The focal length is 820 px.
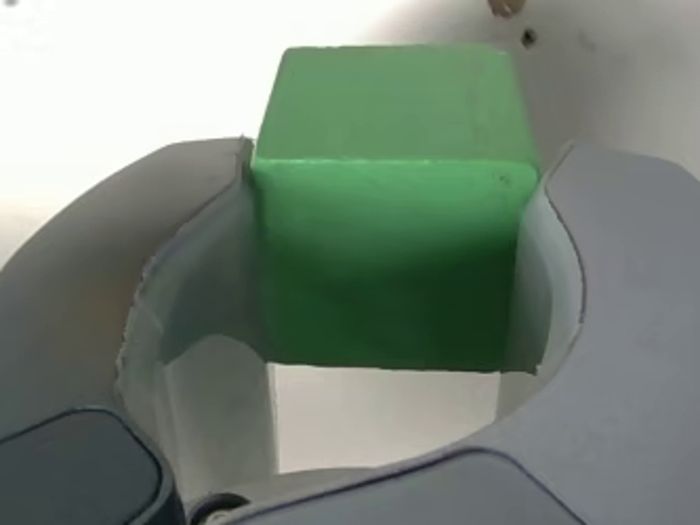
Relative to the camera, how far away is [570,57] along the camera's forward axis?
0.243m

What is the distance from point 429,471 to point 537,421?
0.033 feet

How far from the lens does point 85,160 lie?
269 millimetres

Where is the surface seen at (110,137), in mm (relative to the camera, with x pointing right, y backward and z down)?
(-79, -264, -41)

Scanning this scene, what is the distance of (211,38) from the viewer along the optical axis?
24.3 cm

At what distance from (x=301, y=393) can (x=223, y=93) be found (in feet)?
0.424

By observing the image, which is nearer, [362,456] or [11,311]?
[11,311]

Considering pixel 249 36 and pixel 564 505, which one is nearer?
pixel 564 505

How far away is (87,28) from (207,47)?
0.124 feet

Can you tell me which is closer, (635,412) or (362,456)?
(635,412)

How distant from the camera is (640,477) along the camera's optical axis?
0.208 feet

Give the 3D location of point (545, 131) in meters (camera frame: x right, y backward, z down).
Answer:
(0.059, -0.256, -0.040)

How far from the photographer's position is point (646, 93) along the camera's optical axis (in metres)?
0.248

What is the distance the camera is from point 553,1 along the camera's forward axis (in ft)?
0.766

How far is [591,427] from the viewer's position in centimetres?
6.7

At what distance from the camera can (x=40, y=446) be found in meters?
0.071

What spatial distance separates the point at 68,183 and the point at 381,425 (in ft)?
0.507
